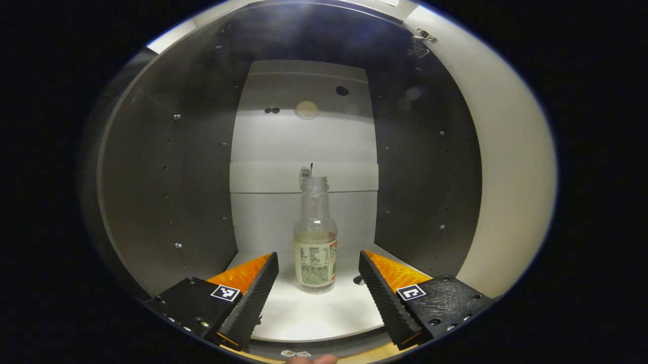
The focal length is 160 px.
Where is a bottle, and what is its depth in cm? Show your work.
Location: (316, 229)
Edge pixels: (293, 233), (336, 233)
Span in the image = 336 − 293 = 43 px
Actual span ≈ 5.6 cm
Depth = focal length × actual span / span in the image = 160 × 5.6 / 43 = 20.8 cm
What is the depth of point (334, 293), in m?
0.201
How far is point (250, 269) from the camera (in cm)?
10.0
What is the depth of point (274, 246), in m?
0.342
